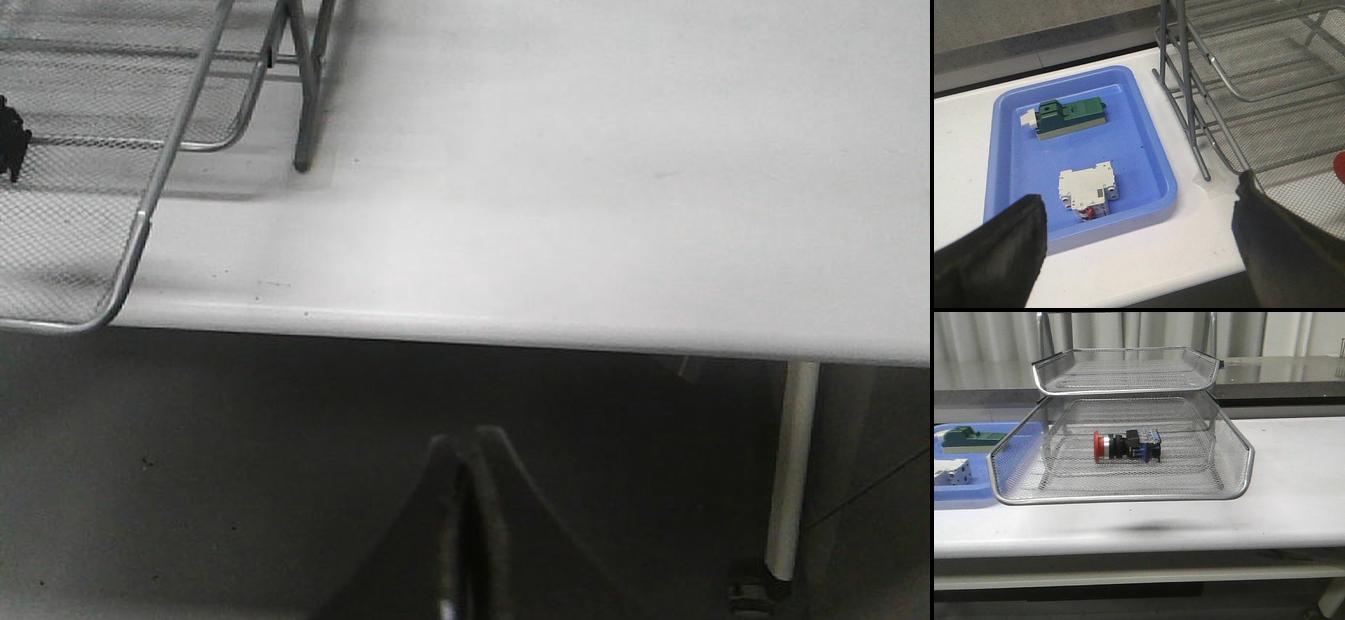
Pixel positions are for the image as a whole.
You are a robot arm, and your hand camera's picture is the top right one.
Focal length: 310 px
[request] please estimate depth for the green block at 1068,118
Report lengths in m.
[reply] 0.525 m
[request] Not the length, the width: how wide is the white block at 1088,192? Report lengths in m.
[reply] 0.075 m
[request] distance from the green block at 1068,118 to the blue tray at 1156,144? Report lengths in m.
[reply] 0.160 m
